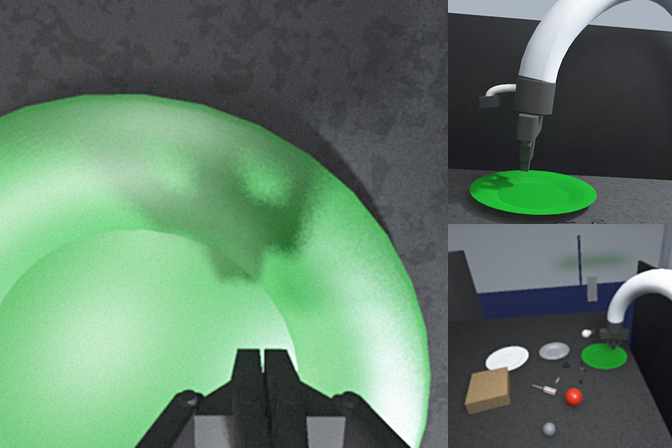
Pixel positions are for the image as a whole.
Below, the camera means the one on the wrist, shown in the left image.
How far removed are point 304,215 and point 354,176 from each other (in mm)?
28

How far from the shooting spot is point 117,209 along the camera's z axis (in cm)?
14.4

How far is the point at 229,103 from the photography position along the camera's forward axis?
142mm

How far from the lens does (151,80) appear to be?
14.2cm

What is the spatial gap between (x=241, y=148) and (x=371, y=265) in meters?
0.062

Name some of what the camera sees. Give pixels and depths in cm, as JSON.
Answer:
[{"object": "plate", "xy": [151, 274], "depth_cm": 15.2}]

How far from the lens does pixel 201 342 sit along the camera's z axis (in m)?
0.157

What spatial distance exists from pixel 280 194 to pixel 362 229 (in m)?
0.031

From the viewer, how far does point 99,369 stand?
16.1cm

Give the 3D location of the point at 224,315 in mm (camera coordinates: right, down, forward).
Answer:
(0, 37, 154)

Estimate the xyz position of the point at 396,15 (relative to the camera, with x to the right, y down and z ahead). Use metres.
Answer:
(0.060, -0.073, 0.134)

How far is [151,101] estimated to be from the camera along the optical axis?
12.8 centimetres

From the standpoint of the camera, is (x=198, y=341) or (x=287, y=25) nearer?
(x=287, y=25)

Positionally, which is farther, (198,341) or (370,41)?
(198,341)

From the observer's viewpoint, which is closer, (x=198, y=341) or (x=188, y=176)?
(x=188, y=176)

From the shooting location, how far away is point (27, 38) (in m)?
0.141

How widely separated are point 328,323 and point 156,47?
0.121 meters

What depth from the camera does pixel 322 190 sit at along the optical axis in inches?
5.19
